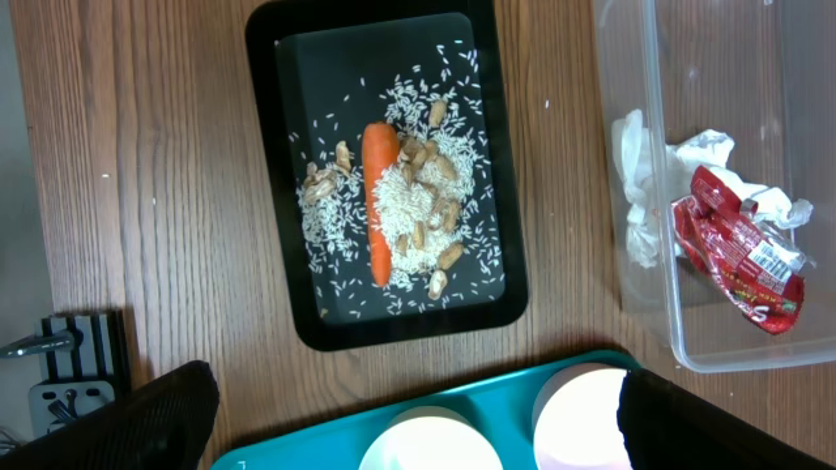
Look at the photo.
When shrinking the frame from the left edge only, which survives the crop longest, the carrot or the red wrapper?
the red wrapper
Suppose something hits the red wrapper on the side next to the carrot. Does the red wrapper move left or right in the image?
right
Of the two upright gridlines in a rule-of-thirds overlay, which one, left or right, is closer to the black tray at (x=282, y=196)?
left
